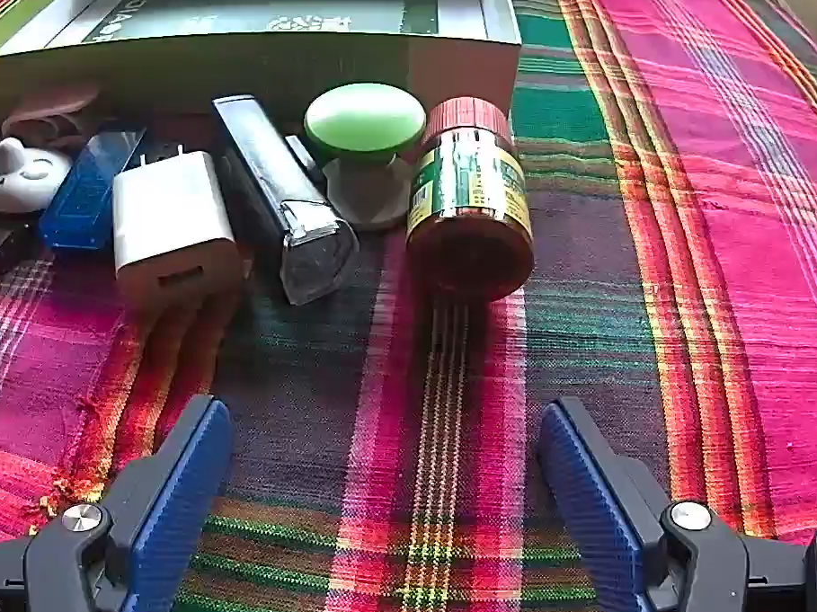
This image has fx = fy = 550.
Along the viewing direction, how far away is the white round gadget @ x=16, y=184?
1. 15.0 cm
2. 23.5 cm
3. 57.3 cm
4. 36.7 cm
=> 1. 15.0 cm
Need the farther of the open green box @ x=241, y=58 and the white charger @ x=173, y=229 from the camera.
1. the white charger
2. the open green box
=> 2. the open green box
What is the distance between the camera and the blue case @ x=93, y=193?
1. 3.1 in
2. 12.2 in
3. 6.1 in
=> 3. 6.1 in
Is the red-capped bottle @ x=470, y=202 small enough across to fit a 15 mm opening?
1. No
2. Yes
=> 1. No
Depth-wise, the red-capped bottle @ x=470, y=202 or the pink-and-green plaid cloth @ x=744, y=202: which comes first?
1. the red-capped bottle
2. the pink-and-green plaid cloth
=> 1. the red-capped bottle
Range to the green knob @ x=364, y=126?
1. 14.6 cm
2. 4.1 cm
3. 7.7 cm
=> 1. 14.6 cm
